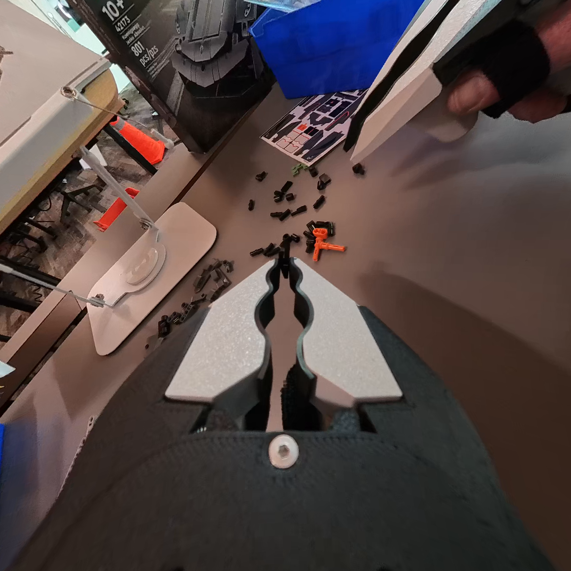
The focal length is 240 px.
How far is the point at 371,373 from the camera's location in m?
0.069

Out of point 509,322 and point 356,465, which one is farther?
point 509,322

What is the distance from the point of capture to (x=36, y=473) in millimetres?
266

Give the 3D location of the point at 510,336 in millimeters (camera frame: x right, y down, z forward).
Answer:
(139, 32, 148)

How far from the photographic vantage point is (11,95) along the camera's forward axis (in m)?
0.219

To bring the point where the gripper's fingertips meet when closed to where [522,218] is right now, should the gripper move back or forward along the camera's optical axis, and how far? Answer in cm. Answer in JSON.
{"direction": "forward", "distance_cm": 2.4}

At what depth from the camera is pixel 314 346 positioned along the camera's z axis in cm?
7.8

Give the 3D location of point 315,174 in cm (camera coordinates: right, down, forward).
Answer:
(3.7, -13.6, 29.4)

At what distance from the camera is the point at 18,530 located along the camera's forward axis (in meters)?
0.241

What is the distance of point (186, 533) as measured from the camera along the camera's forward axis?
0.039m

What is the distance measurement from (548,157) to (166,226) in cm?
44.6

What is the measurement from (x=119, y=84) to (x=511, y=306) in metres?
6.002

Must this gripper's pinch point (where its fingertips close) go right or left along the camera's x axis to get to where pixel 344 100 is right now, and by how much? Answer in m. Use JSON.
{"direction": "right", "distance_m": 0.084}

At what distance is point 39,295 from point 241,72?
10.144ft

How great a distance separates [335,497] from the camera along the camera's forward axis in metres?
0.043

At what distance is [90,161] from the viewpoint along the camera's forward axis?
275 millimetres

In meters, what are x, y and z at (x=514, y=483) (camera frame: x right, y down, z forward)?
(0.116, 0.100, 0.121)

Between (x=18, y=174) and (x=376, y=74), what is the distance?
402 millimetres

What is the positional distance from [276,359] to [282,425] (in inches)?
1.96

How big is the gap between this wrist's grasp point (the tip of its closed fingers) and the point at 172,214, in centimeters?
32.8

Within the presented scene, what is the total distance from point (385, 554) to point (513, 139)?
29.9 centimetres

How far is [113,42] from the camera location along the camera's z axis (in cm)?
33.2

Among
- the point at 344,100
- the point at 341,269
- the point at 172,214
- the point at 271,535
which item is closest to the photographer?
the point at 271,535

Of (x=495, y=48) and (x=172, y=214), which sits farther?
(x=172, y=214)

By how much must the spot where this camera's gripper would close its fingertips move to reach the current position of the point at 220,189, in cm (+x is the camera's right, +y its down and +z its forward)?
(-10.2, -13.7, 22.7)

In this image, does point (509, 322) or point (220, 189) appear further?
point (220, 189)

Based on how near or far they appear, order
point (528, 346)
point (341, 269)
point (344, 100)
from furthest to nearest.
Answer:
1. point (344, 100)
2. point (341, 269)
3. point (528, 346)
